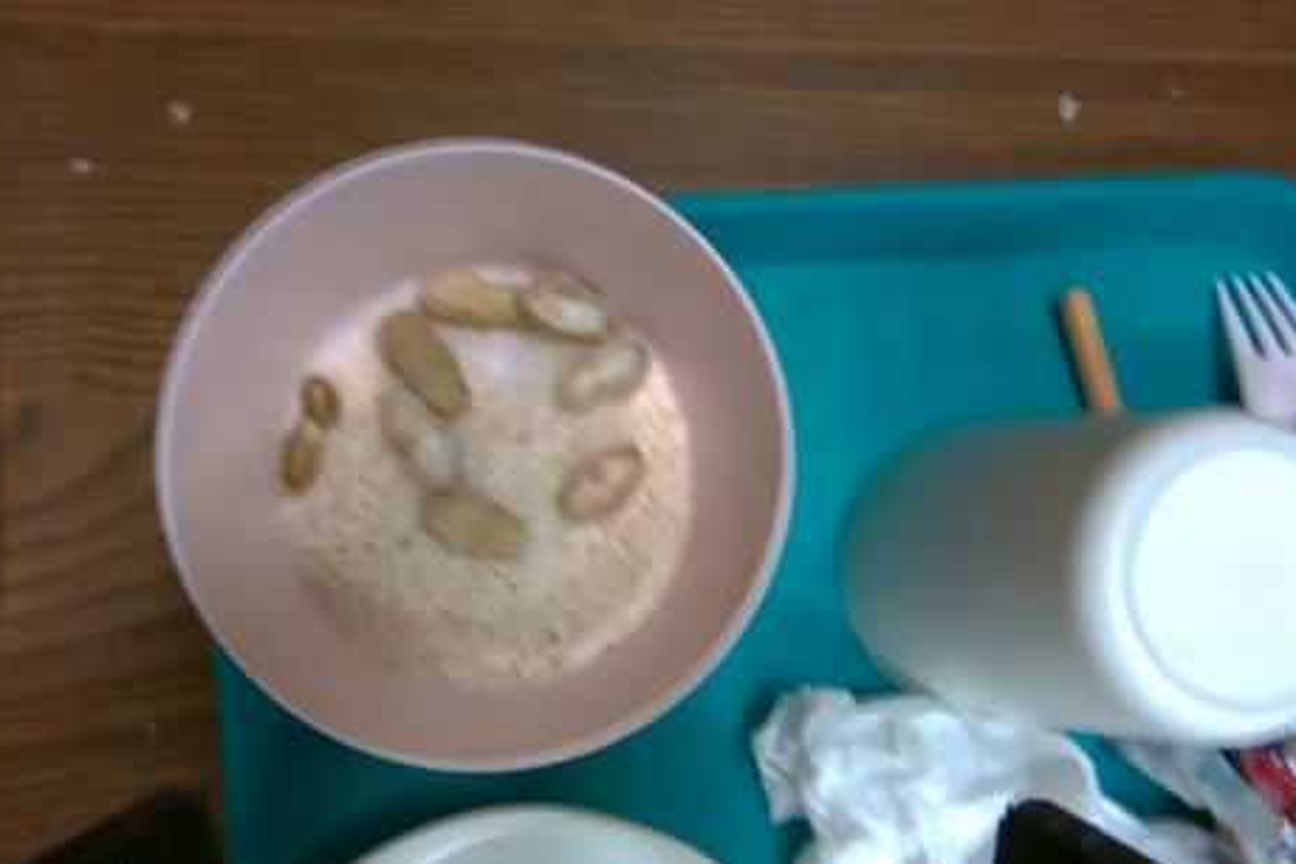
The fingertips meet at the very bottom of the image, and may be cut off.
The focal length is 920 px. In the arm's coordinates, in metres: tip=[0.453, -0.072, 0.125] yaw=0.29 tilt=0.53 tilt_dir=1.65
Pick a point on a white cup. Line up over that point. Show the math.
White cup: pixel (1119, 574)
Going straight down, the gripper lands at: (548, 700)
Error right in the picture: about 0.090 m
Error up in the picture: about 0.028 m
Picture right, in the arm's axes = (cos(yaw), sin(yaw)) = (cos(0.29), sin(0.29)) = (0.958, 0.286)
Picture up, in the arm's axes = (-sin(yaw), cos(yaw)) = (-0.286, 0.958)
Move = error right * picture right + error up * picture up = 0.090 * (0.958, 0.286) + 0.028 * (-0.286, 0.958) = (0.078, 0.053) m
New position = tip + move = (0.453, -0.072) + (0.078, 0.053) = (0.531, -0.019) m
Distance to move = sqrt(0.078^2 + 0.053^2) = 0.094 m
Lined up before moving (within 0.02 m)? 0.094 >= 0.02, so no
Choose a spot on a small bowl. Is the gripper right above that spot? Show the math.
Small bowl: pixel (433, 207)
Going straight down, the gripper lands at: (548, 700)
Error right in the picture: about -0.025 m
Error up in the picture: about 0.101 m
Picture right, in the arm's axes = (cos(yaw), sin(yaw)) = (cos(0.29), sin(0.29)) = (0.958, 0.286)
Picture up, in the arm's axes = (-sin(yaw), cos(yaw)) = (-0.286, 0.958)
Move = error right * picture right + error up * picture up = -0.025 * (0.958, 0.286) + 0.101 * (-0.286, 0.958) = (-0.053, 0.090) m
New position = tip + move = (0.453, -0.072) + (-0.053, 0.090) = (0.400, 0.018) m
Distance to move = sqrt((-0.053)^2 + 0.090^2) = 0.104 m
Lined up (within 0.02 m)? 0.104 >= 0.02, so no
